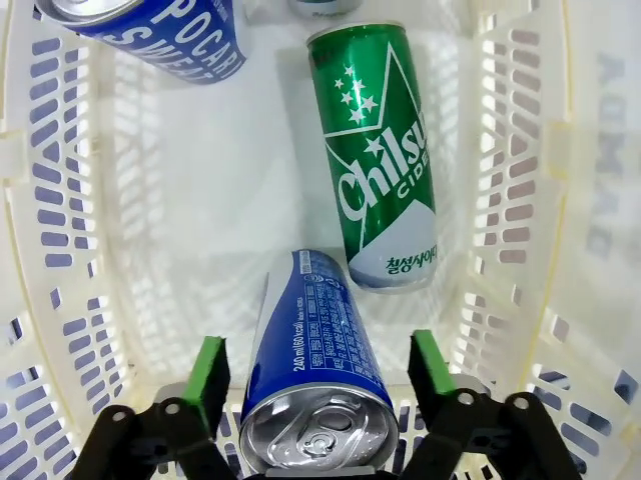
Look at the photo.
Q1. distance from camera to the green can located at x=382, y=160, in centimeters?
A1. About 14.7 centimeters.

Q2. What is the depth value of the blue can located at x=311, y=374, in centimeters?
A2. That's 10.3 centimeters.

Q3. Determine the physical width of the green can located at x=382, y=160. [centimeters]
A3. Approximately 4.5 centimeters.

